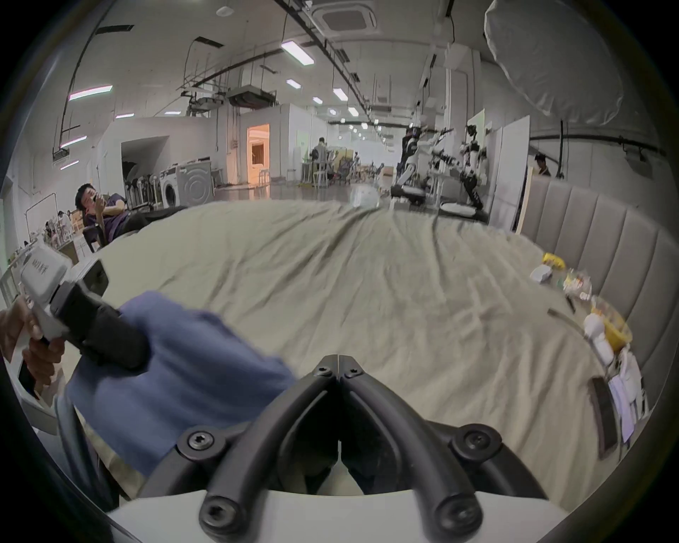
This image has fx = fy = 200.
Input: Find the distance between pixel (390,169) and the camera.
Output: 590.2 centimeters
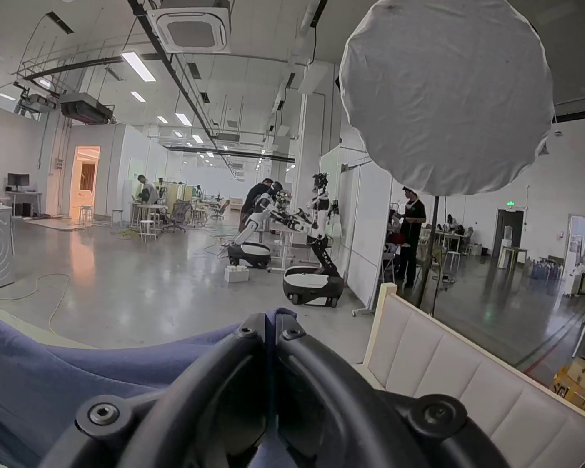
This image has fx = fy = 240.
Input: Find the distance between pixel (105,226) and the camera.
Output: 498.9 centimeters
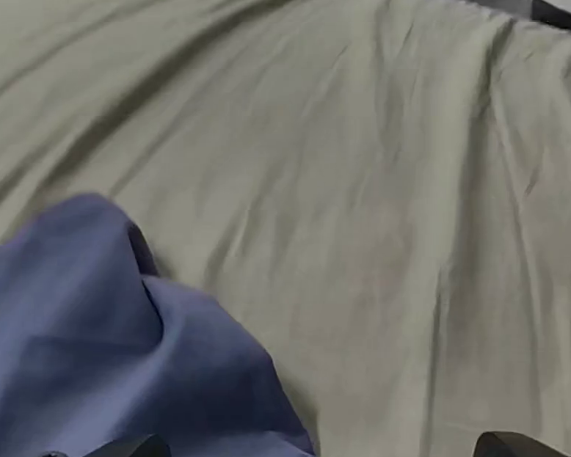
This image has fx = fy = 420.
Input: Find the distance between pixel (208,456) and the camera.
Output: 14.7 centimeters
